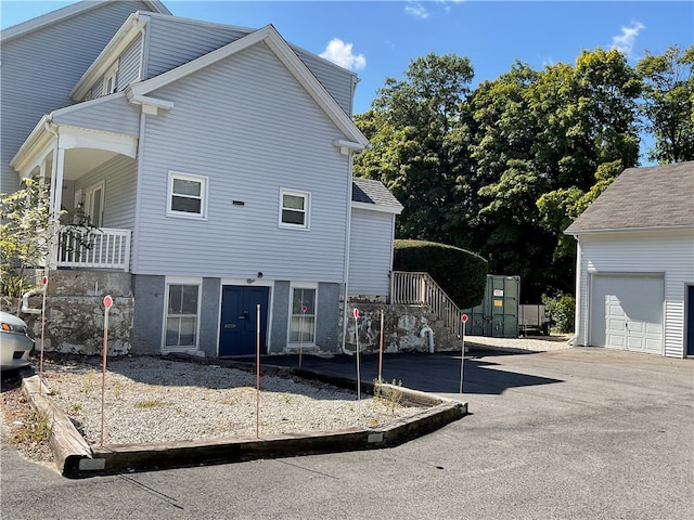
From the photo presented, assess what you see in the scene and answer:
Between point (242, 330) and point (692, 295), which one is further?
point (692, 295)

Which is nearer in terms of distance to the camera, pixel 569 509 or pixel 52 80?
pixel 569 509

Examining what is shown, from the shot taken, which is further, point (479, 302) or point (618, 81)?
point (618, 81)

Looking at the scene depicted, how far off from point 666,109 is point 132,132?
29.1 metres

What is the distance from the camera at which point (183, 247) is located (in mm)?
13812

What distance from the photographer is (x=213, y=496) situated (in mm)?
4895

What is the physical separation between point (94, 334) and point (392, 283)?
916cm

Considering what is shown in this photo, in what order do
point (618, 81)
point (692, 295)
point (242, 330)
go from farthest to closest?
point (618, 81)
point (692, 295)
point (242, 330)

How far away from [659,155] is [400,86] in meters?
17.3

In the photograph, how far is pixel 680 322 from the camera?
18578 mm

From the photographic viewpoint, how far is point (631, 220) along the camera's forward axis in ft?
65.4

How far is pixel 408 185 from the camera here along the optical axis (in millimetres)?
36594

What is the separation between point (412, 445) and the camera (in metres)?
6.93

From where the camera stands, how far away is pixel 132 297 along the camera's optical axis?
13055 mm

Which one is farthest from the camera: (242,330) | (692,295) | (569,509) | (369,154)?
(369,154)

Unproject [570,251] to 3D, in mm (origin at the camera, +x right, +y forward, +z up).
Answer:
(11099, 28859, 403)

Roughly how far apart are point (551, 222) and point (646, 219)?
9.92 meters

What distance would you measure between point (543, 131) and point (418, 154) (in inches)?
315

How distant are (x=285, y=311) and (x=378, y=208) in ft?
15.8

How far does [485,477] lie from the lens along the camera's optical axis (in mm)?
5754

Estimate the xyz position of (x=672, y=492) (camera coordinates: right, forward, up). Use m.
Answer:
(3.11, 5.55, -2.22)

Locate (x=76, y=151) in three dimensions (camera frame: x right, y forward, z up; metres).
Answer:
(-6.59, 14.18, 2.65)

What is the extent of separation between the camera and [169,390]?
30.3ft
